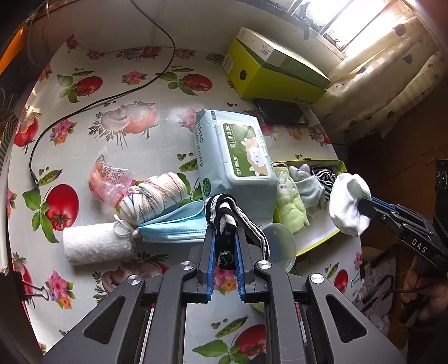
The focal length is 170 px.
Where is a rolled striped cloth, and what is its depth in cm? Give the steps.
Pixel: (153, 198)
Endpoints: (142, 182), (159, 215)
Size in the image = sqrt((159 - 142)**2 + (215 - 182)**2) = 37 px
Real size ~ 4.2 cm
Distance from the camera = focal length * real size / size in the image = 170 * 4.2 / 37 = 19.3 cm
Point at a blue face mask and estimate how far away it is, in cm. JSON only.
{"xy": [174, 227], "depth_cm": 18.1}
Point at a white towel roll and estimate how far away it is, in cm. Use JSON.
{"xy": [95, 246], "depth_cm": 15.2}
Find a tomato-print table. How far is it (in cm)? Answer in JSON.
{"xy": [139, 81], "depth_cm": 27.6}
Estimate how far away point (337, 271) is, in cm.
29.3
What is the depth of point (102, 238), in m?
0.158
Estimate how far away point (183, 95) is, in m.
0.300
